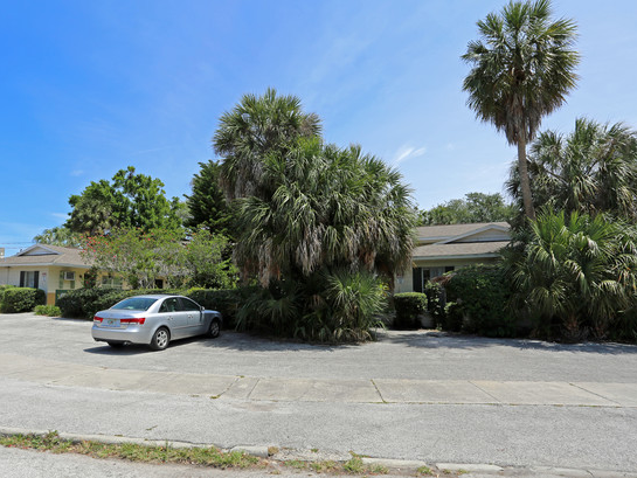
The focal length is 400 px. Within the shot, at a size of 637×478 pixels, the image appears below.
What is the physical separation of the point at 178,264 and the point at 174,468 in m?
16.1

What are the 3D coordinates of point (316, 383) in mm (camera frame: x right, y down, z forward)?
(-55, 2623, 7248)

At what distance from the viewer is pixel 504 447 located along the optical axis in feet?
14.9

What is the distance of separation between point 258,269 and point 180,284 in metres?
10.2

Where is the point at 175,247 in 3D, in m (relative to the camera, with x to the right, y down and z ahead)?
(-6.78, 0.39, 18.59)

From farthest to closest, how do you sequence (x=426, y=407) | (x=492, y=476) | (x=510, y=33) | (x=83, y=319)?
(x=83, y=319), (x=510, y=33), (x=426, y=407), (x=492, y=476)

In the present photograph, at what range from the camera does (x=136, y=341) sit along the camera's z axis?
9851 millimetres

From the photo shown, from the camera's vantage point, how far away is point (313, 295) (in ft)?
40.2

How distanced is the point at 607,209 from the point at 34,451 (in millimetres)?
17351

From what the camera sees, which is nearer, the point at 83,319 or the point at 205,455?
the point at 205,455

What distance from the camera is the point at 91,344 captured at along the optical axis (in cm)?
1155

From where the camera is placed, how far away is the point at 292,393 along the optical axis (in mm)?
6590

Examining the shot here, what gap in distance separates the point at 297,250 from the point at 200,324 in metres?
3.81

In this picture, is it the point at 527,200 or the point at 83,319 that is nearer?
the point at 527,200

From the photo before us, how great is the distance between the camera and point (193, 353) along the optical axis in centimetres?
1017

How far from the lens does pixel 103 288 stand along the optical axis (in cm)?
1835

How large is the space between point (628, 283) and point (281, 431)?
11.6 meters

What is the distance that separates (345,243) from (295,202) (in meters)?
1.88

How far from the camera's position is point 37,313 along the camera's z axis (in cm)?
1995

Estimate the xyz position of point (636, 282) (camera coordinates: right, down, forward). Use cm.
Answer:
(888, 122, 1179)

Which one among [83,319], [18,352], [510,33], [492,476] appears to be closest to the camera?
[492,476]

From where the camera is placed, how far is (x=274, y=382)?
7298 millimetres

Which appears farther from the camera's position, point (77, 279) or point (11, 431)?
point (77, 279)
